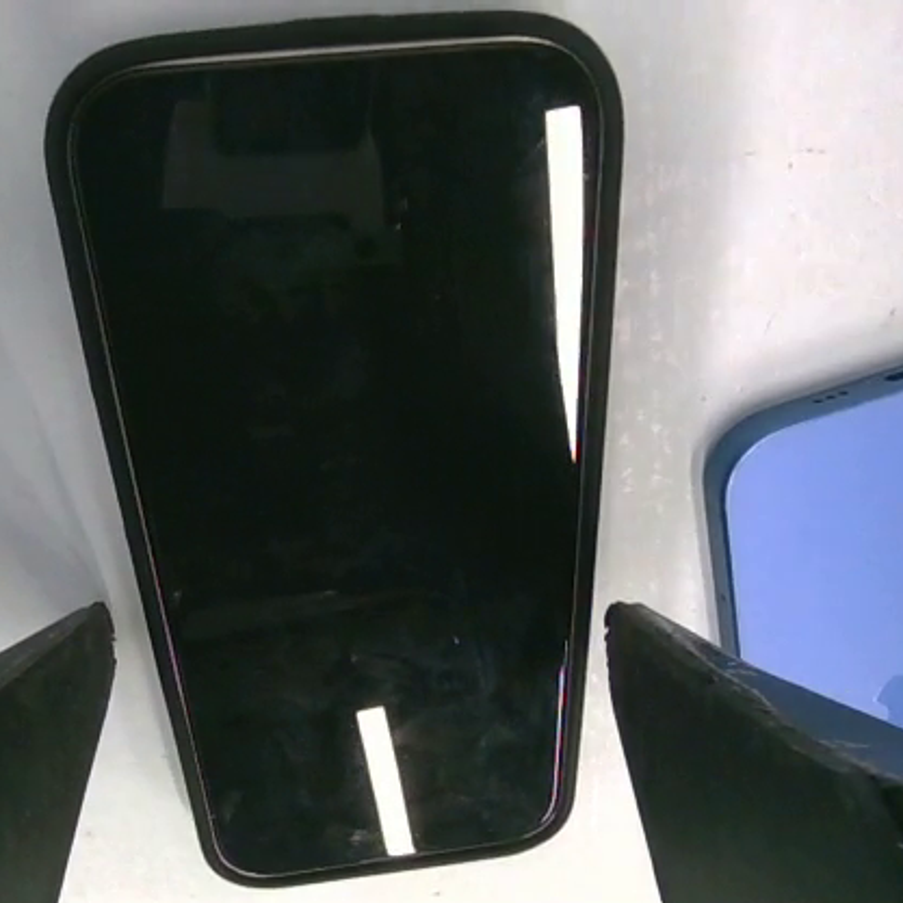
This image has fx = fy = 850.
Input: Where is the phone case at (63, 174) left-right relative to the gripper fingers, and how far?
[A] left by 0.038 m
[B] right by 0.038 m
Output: A
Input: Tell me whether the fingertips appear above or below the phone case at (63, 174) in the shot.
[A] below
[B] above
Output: A
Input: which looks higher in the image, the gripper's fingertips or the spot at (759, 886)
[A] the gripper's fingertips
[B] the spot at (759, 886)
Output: A
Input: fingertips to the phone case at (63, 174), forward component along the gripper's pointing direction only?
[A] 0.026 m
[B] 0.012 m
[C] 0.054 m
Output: A
